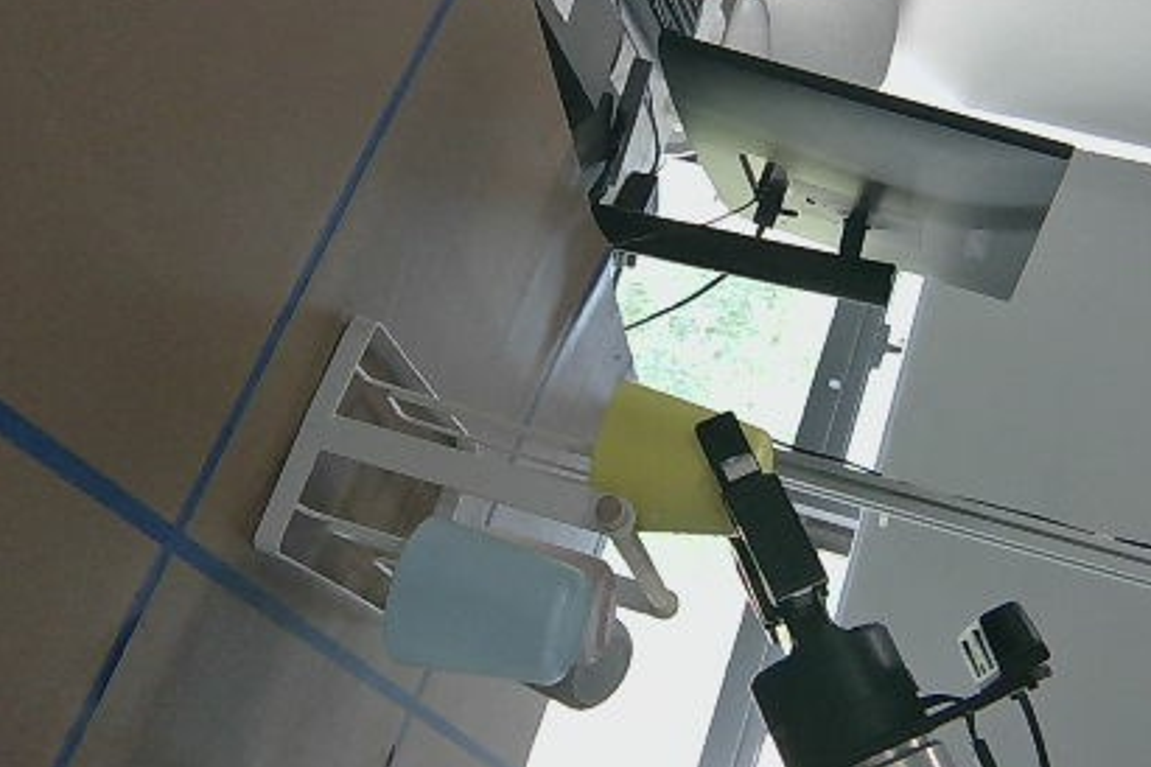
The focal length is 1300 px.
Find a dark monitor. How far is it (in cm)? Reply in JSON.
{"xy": [914, 186], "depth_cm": 107.2}
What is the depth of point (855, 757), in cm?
59.5
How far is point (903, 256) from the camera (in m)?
1.298
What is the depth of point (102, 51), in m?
0.459
